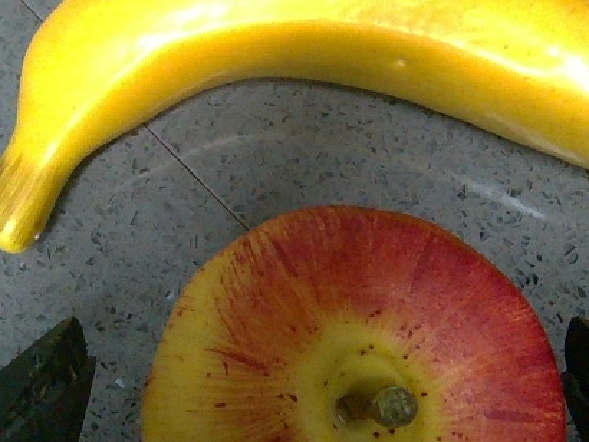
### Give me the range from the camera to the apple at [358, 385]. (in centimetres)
8.7 cm

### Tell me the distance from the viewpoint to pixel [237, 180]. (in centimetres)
15.9 cm

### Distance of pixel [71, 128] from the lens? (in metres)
0.141 m

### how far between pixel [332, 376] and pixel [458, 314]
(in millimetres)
21 mm

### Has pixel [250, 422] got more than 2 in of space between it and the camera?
yes

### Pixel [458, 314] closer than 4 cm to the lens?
no

